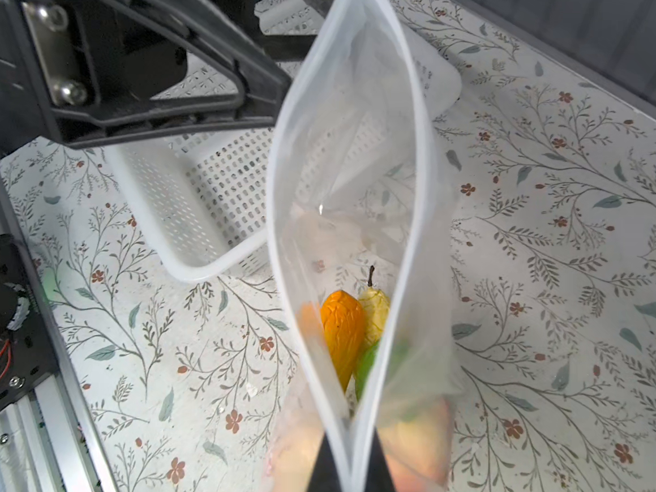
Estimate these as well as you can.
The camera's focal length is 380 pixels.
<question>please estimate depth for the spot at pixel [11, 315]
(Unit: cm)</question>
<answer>approx. 45.7 cm</answer>
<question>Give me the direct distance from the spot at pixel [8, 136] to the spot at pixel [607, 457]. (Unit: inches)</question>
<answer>approx. 34.7 in</answer>
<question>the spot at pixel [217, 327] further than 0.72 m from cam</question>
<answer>no</answer>
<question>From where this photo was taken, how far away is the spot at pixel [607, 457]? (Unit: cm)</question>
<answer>approx. 32.5 cm</answer>
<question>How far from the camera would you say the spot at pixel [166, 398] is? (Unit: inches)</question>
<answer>approx. 16.2 in</answer>
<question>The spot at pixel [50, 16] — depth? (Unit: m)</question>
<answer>approx. 0.108 m</answer>
